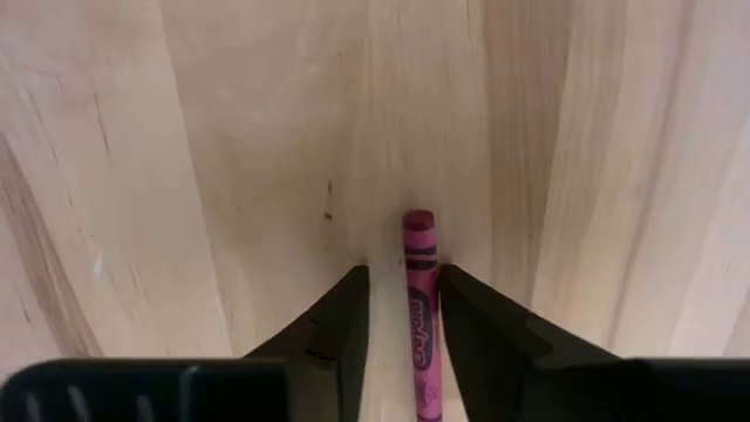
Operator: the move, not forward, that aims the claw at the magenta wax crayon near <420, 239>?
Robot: 2 mm right / 17 mm up
